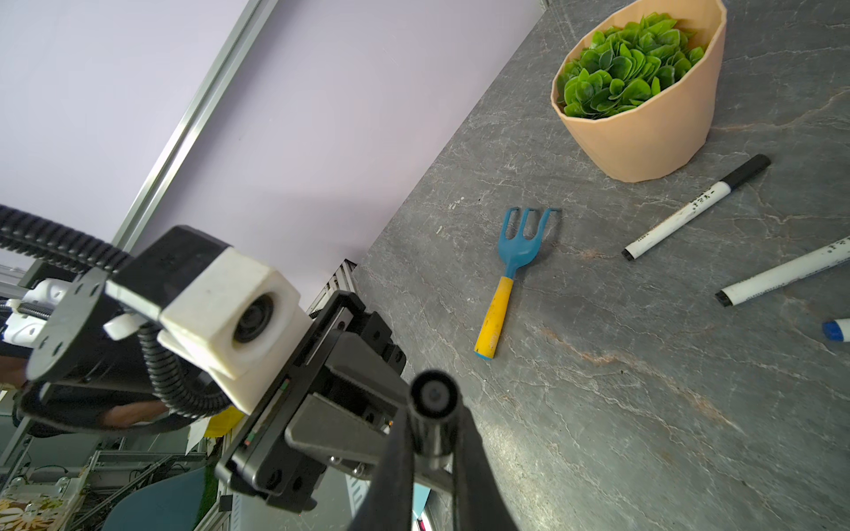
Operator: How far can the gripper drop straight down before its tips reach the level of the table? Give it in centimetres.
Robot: 26.6 cm
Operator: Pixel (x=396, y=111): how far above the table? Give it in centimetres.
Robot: 11.6 cm
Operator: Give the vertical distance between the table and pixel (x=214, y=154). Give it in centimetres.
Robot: 33.4 cm
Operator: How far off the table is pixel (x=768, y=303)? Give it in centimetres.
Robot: 0.0 cm
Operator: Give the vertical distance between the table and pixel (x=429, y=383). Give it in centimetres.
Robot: 28.6 cm
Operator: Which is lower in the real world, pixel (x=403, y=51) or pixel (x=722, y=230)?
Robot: Pixel (x=722, y=230)
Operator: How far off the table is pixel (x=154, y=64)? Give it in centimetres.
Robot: 44.9 cm
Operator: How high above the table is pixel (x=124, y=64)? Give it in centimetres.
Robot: 47.6 cm
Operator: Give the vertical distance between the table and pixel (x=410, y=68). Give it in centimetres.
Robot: 14.3 cm
